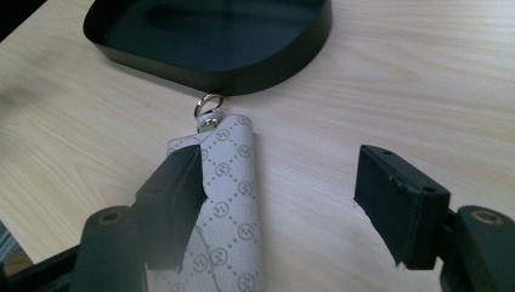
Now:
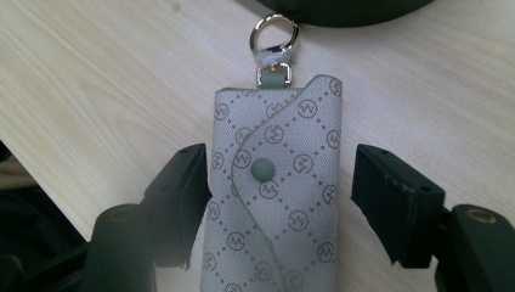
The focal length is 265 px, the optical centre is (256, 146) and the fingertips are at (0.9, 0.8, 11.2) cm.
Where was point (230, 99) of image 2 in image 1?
[175, 144]
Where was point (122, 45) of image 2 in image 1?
[109, 135]
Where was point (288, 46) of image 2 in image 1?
[216, 108]
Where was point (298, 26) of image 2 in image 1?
[223, 96]
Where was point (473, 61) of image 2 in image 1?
[337, 93]
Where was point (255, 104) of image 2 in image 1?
[192, 142]
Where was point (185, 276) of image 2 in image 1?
out of view
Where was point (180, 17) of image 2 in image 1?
[150, 110]
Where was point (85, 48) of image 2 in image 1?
[83, 143]
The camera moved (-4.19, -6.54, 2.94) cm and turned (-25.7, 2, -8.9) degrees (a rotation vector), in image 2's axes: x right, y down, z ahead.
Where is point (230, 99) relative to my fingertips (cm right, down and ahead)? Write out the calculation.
Same point in image 1: (175, 144)
Lens distortion: small
Corrected for the turn = (175, 144) rotated by (25.7, -2, 8.9) degrees = (165, 0)
Disparity in y = 0 - 99 = -99 px
Pixels from centre = 0 - 146 = -146 px
Depth = (focal length · move down - pixels from centre · move ahead) / disparity = (265 · (-6.54) - (-146) · 2.94) / (-99) = (-1733.1 - (-429.24)) / (-99) = -1303.86 / (-99) = 13.2 cm
Right of the camera = (x - centre x) · depth / focal length = (230 - 256) · 13.2 / 265 = -1.3 cm
Down from the camera = (y - centre y) · depth / focal length = (99 - 146) · 13.2 / 265 = -2.3 cm
From the fingertips = (right, down, depth) - fingertips = (-1.3, -2.3, 13.2) - (0.9, 0.8, 11.2) = (-2.2, -3.1, 2.0) cm
Between the fingers? no
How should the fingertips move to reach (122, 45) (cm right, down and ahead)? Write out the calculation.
Same point in image 1: (109, 135)
Lens distortion: small
Corrected for the turn = (109, 135) rotated by (25.7, -2, 8.9) degrees = (86, -26)
Disparity in y = -26 - 45 = -71 px
Pixels from centre = -26 - 146 = -172 px
Depth = (focal length · move down - pixels from centre · move ahead) / disparity = (265 · (-6.54) - (-172) · 2.94) / (-71) = (-1733.1 - (-505.68)) / (-71) = -1227.42 / (-71) = 17.3 cm
Right of the camera = (x - centre x) · depth / focal length = (122 - 256) · 17.3 / 265 = -8.7 cm
Down from the camera = (y - centre y) · depth / focal length = (45 - 146) · 17.3 / 265 = -6.6 cm
From the fingertips = (right, down, depth) - fingertips = (-8.7, -6.6, 17.3) - (0.9, 0.8, 11.2) = (-9.6, -7.4, 6.1) cm
Between the fingers? no
